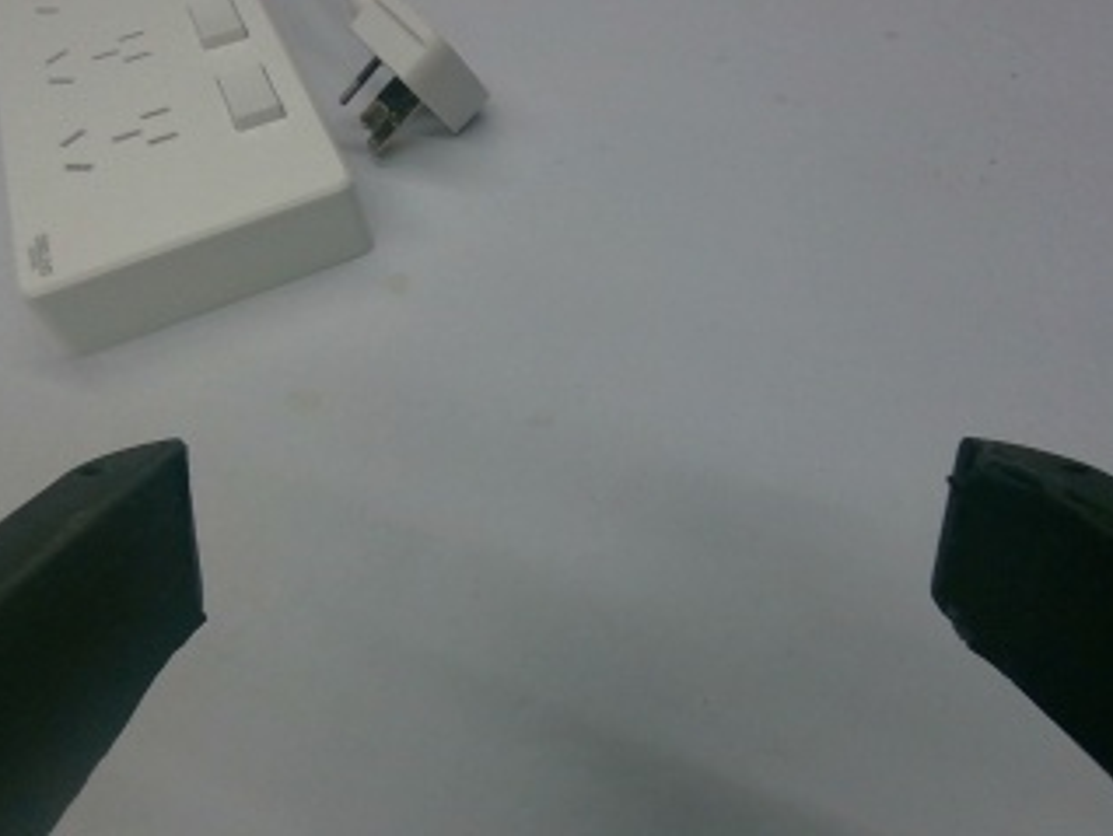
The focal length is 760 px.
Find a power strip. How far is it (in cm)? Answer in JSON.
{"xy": [180, 190], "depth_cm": 19.7}
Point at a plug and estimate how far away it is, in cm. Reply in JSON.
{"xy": [435, 82], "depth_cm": 21.4}
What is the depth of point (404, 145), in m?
0.24
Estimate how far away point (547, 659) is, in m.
0.15
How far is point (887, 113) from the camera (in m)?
0.23
